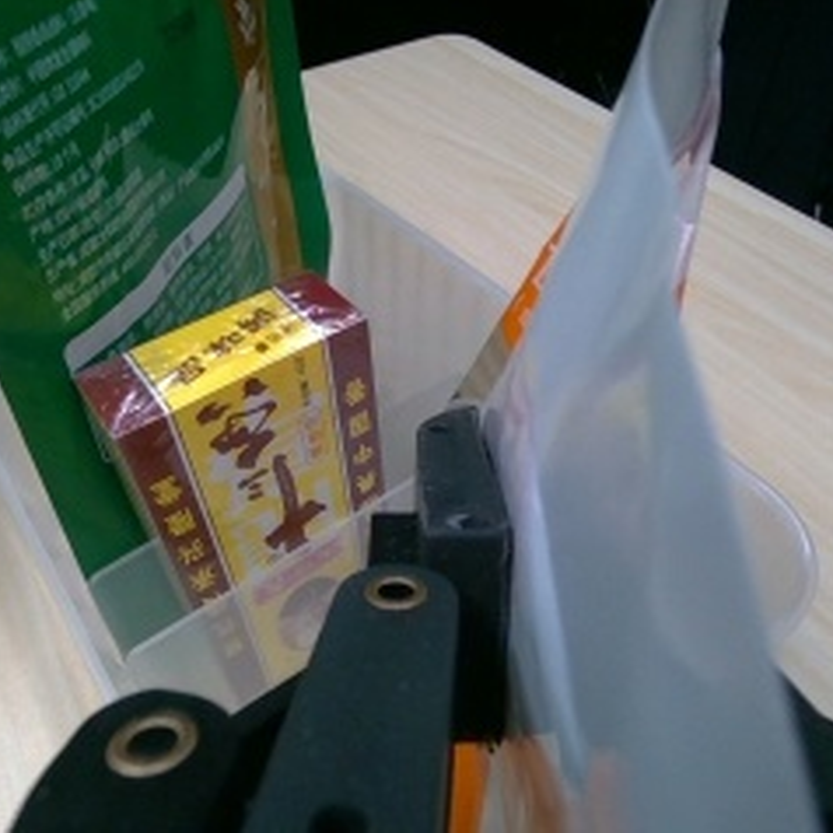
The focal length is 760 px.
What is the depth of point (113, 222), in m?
0.15
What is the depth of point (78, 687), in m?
0.24
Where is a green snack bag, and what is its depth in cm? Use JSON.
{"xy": [89, 117], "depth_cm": 13.2}
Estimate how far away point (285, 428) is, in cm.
16.4
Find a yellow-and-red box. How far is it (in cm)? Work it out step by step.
Position in the image: (232, 404)
Endpoints: (132, 492), (371, 377)
Size in pixels = √((371 − 132)² + (492 − 377)²) = 265 px
True size ≈ 5.7 cm
Distance = focal length × true size / size in pixels = 760 × 5.7 / 265 = 16.3 cm
